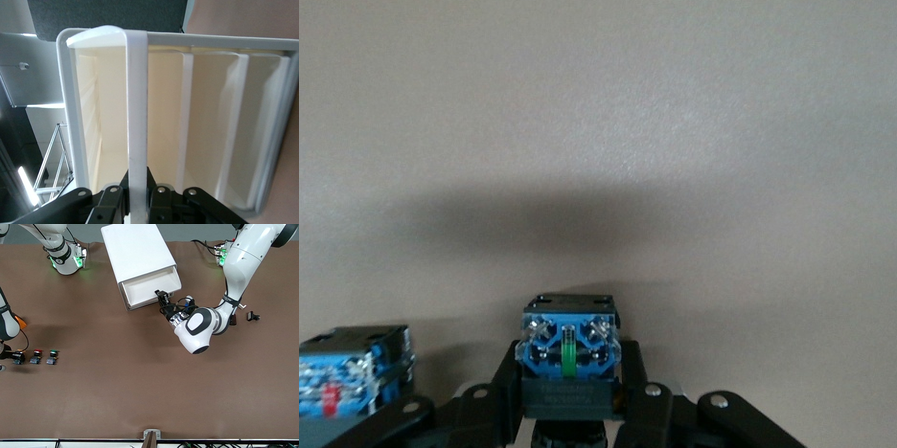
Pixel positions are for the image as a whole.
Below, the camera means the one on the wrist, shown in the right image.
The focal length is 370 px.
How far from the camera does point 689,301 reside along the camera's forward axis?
0.527 ft

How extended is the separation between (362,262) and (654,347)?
133mm

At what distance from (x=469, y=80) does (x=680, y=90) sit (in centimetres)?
8.5

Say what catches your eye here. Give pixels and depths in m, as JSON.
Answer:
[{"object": "green button", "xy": [567, 353], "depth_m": 0.131}]

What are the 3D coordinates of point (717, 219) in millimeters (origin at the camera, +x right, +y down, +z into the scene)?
(50, -2, 156)

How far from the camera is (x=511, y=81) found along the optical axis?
149mm

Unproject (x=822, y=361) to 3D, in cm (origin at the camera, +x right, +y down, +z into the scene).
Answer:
(10.0, 6.2, 16.4)

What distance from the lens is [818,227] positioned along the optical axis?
156 mm

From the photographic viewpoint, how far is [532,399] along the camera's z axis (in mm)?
129

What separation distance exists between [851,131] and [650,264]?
0.099 m

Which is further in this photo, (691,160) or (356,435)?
(691,160)

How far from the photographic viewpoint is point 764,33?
0.146m

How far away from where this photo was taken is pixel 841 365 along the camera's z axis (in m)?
0.164

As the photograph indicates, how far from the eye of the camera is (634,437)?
0.087 metres

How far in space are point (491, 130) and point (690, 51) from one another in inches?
3.38

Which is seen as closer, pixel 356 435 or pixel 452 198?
pixel 356 435

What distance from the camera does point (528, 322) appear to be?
0.440 ft

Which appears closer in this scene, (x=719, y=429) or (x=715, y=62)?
(x=719, y=429)
